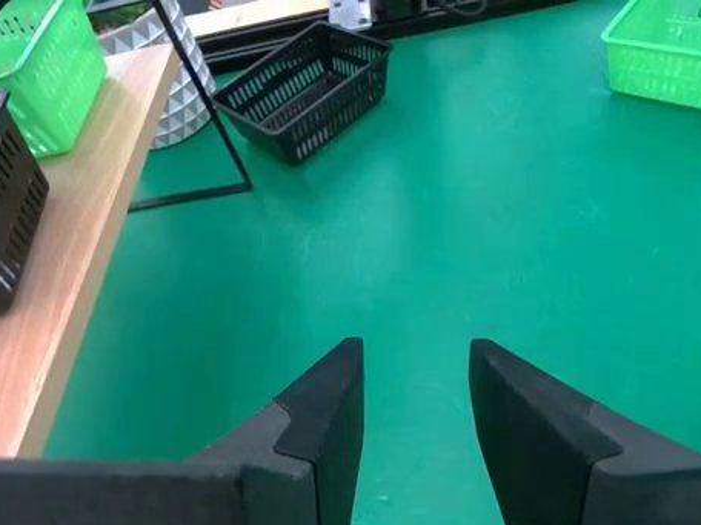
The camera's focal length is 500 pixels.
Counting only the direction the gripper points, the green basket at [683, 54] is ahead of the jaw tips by 0.32 m.
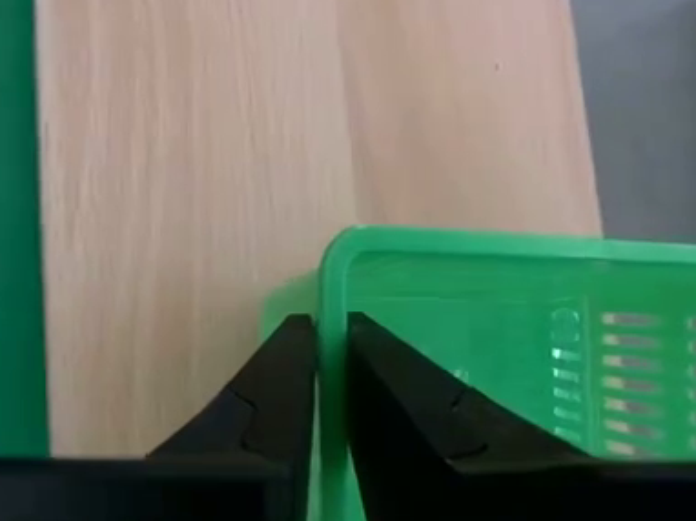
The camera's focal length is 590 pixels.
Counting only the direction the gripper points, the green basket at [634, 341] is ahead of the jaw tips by 0.05 m.
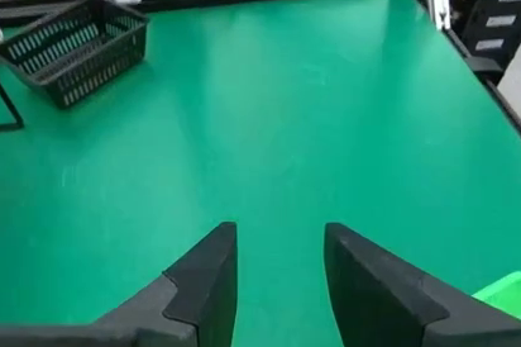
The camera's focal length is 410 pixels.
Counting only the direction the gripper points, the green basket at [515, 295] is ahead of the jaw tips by 0.12 m.
